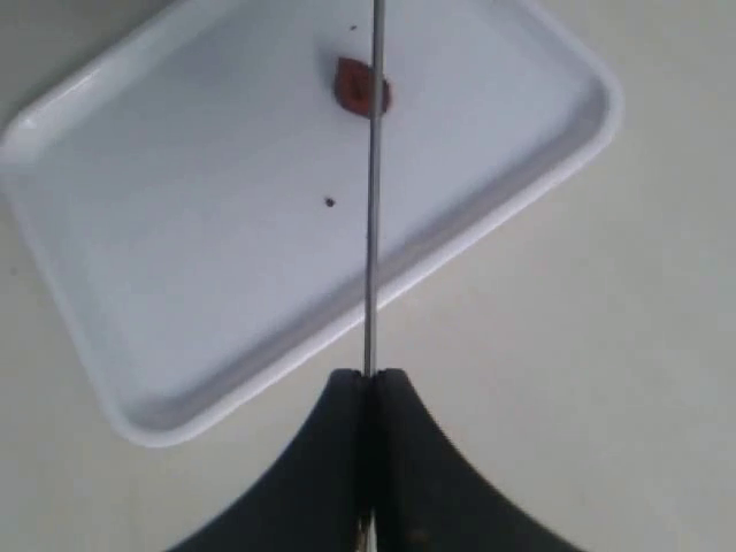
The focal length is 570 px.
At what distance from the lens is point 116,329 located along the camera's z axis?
0.844ft

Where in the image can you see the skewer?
[374, 174]

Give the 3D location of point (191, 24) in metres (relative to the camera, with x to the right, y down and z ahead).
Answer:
(-0.089, -0.117, 0.292)

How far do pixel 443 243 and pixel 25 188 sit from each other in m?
0.213

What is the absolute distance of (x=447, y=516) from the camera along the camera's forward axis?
0.223 ft

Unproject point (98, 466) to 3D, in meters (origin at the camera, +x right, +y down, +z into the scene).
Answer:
(-0.114, 0.090, 0.243)

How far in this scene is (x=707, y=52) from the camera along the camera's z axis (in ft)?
0.789

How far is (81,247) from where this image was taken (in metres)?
0.273

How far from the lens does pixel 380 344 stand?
0.233 metres

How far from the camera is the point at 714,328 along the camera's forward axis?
0.210 m

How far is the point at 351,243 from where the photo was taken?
0.245 m

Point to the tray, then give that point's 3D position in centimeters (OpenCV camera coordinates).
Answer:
(230,230), at (-6.2, -1.1, 25.8)

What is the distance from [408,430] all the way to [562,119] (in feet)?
0.624

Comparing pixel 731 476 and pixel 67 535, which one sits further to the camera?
pixel 67 535

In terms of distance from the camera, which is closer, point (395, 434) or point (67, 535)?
point (395, 434)

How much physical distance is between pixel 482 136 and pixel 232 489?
18.0 centimetres

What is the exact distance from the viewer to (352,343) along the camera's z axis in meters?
0.233

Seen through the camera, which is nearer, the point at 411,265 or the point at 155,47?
the point at 411,265

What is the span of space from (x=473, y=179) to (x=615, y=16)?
0.323ft
